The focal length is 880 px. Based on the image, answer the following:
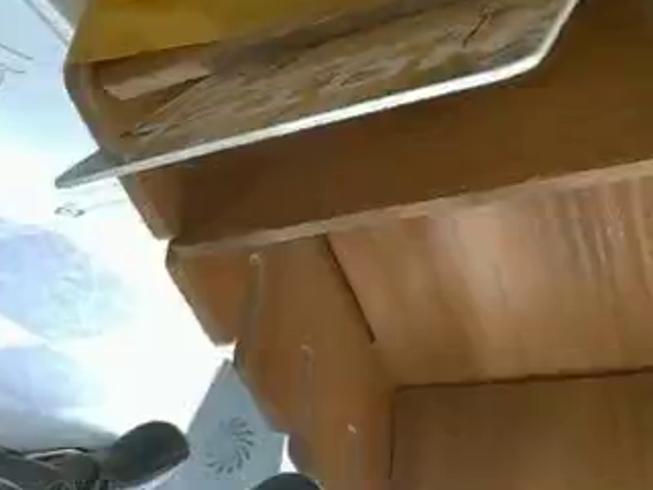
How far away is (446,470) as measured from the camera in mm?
210

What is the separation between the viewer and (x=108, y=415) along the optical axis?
10.059 ft

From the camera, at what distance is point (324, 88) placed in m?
0.09

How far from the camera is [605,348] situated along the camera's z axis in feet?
0.66

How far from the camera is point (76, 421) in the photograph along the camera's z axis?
3178mm

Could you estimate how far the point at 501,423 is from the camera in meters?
0.21

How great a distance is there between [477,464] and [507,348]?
2.8 centimetres

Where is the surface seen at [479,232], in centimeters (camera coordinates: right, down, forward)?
(3.2, -0.2, 19.2)

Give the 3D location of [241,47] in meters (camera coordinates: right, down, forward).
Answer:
(-0.012, -0.027, 0.124)

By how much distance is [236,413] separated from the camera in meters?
1.43

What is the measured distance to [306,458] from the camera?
182mm
